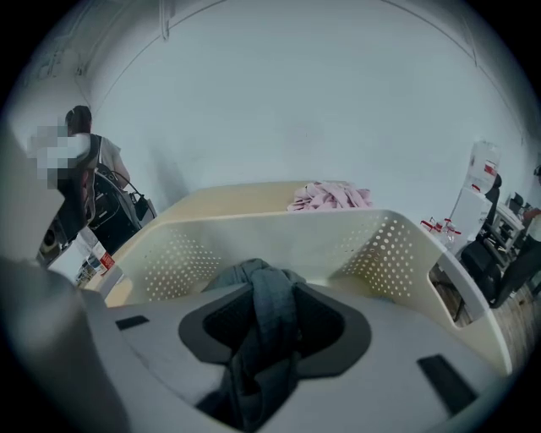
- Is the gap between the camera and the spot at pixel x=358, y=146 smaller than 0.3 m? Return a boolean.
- false
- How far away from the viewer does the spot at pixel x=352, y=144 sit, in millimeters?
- 622 mm
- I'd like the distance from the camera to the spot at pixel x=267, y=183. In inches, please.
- 32.1 in
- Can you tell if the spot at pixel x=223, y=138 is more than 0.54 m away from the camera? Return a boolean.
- true
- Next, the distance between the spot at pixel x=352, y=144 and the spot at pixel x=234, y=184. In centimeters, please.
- 81.4 cm
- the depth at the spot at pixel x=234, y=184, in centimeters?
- 87.4 cm
